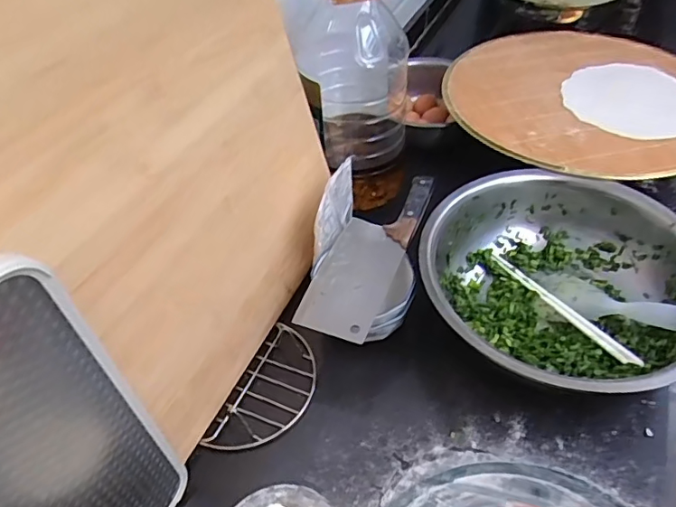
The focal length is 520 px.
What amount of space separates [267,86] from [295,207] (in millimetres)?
154

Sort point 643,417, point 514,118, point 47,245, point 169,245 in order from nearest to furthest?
point 47,245 < point 169,245 < point 643,417 < point 514,118

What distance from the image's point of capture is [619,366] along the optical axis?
0.574 m

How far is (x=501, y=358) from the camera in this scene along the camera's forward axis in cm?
52.8

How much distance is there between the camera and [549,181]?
73.2 centimetres

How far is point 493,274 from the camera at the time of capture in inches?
28.64

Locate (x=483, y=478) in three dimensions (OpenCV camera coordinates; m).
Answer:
(0.150, 0.233, 0.533)

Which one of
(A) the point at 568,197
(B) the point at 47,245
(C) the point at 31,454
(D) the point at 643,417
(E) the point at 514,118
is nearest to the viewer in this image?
(C) the point at 31,454

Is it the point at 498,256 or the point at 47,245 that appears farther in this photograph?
the point at 498,256

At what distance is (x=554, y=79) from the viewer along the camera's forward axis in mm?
898

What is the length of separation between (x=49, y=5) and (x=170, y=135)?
0.142m

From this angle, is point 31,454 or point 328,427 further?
point 328,427

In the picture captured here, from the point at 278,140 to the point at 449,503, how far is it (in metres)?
0.451

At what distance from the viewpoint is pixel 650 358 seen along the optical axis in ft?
1.907

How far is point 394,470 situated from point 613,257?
0.429 metres

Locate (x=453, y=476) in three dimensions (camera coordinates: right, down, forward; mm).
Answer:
(120, 232, 537)

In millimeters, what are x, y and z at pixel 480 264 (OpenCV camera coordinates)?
(204, 16, 739)

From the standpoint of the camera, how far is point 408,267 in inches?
25.49

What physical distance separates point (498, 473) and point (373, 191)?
0.501 m

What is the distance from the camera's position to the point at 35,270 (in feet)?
1.025

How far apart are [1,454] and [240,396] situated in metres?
0.313

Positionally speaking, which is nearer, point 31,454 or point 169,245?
point 31,454

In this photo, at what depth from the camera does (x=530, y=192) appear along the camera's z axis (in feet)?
2.439
